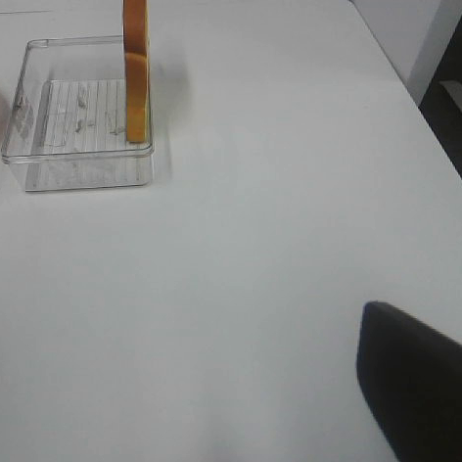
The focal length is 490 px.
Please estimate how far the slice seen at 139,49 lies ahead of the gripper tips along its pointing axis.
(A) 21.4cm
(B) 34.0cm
(B) 34.0cm

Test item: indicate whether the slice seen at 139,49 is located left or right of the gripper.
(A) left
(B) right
(A) left

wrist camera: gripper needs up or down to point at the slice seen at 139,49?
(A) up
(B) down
(A) up

